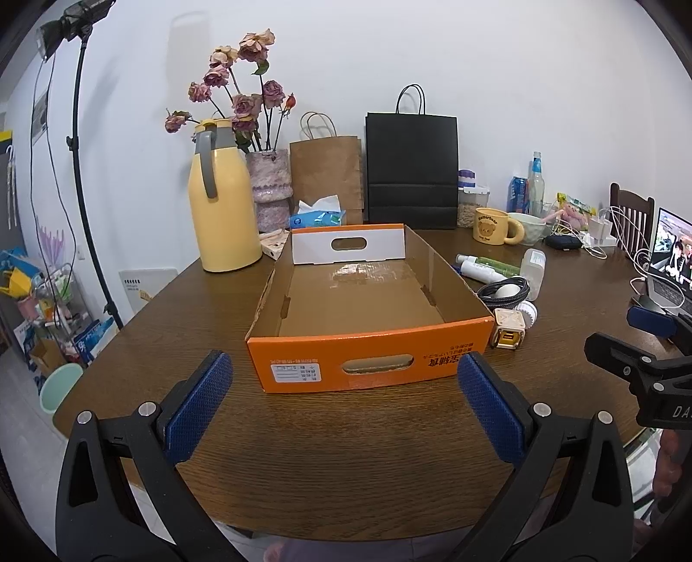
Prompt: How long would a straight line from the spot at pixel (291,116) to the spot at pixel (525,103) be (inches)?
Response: Estimated: 31.0 inches.

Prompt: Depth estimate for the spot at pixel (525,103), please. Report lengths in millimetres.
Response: About 612 millimetres from the camera.

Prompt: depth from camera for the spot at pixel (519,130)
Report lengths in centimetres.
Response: I'd estimate 66.2 centimetres.

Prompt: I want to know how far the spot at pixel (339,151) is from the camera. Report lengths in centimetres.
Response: Looks like 69.4 centimetres.

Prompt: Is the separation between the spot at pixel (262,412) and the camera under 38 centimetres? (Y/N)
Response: Y

